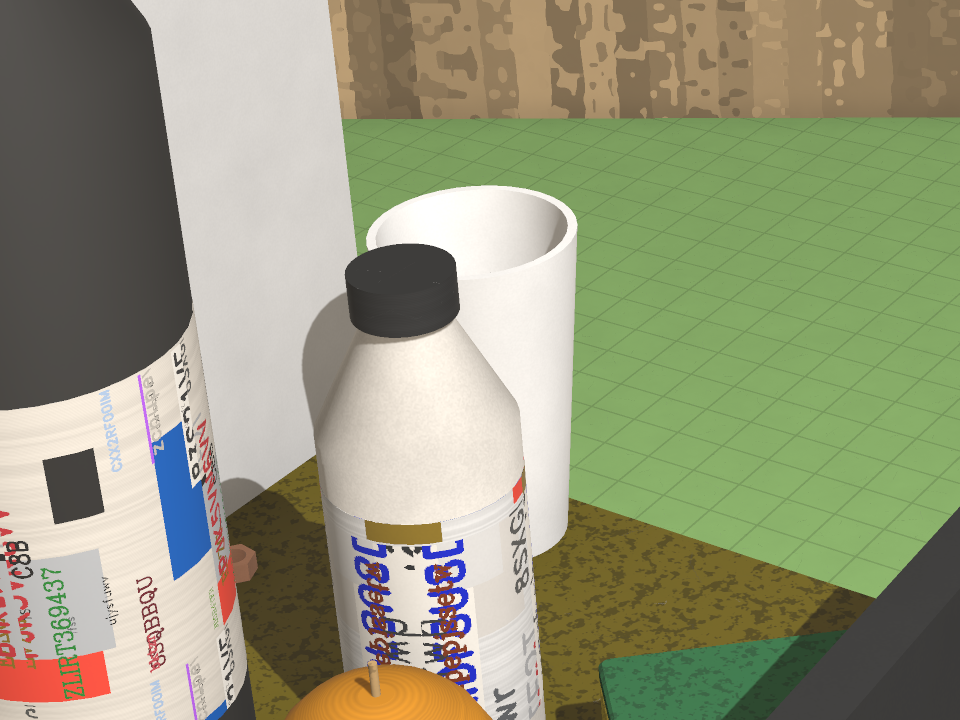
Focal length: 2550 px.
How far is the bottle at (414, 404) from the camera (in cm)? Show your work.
Real size ~ 12.1 cm
Opposite edges: (400, 244), (439, 674)
Size in pixels = sqrt((439 - 400)**2 + (674 - 244)**2) = 432 px
Depth = focal length * real size / size in pixels = 2550 * 12.1 / 432 = 71.4 cm
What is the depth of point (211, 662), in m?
0.700
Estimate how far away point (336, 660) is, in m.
0.797
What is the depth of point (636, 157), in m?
3.160
